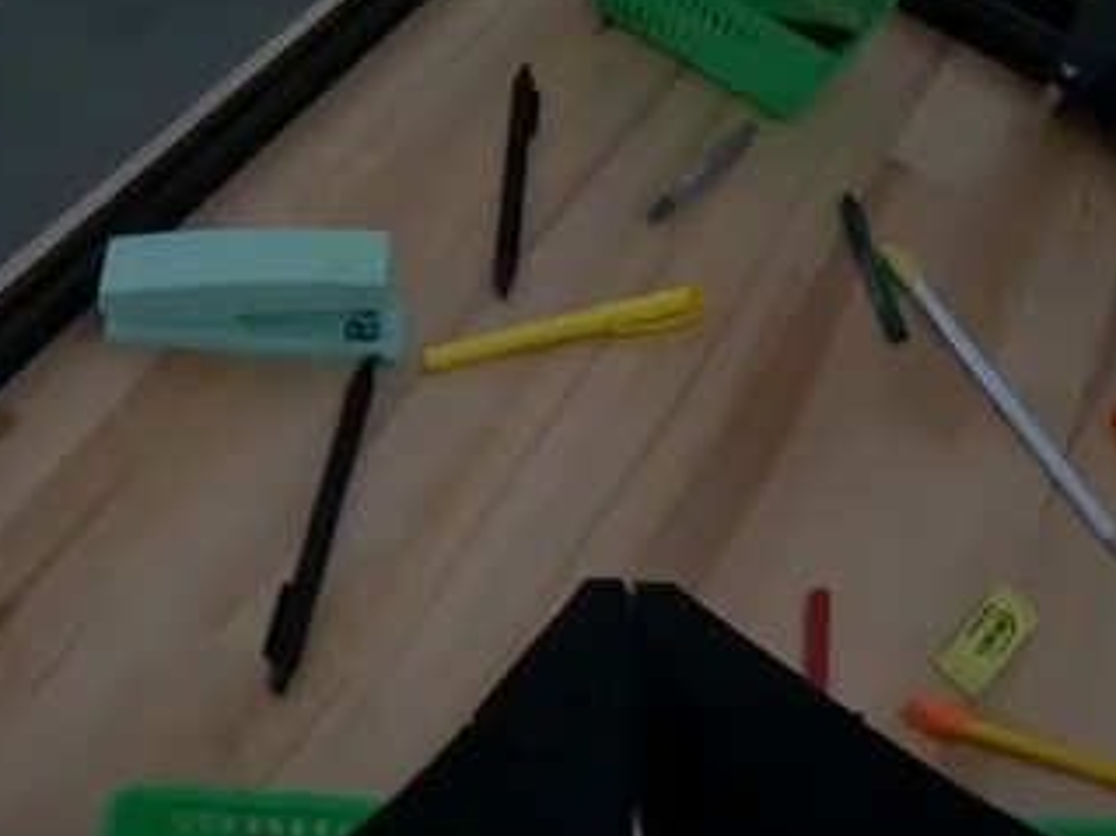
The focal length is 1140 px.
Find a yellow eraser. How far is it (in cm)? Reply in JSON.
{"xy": [998, 631], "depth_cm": 46.3}
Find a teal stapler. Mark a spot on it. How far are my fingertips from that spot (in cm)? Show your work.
Where the fingertips would meet: pixel (647, 649), depth ≈ 11.0 cm
Teal stapler: pixel (274, 295), depth ≈ 43.9 cm
Forward = object depth − fingertip depth = 43.9 − 11.0 = 32.9 cm
Right of the fingertips ≈ -11.4 cm
Down from the fingertips ≈ -7.9 cm
Distance = √(forward² + right² + down²) = √(32.9² + (-11.4)² + (-7.9)²) = 35.7 cm
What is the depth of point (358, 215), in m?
0.516
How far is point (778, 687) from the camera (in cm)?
8.2
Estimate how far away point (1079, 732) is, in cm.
45.2
